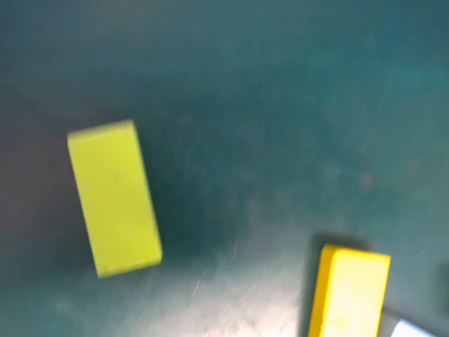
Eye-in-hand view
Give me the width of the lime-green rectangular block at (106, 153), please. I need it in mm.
approximately 30 millimeters

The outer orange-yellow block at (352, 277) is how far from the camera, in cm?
approximately 15.8 centimeters

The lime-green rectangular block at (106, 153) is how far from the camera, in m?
approximately 0.138 meters

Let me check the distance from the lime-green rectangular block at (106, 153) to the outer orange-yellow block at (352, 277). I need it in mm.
approximately 131 millimeters

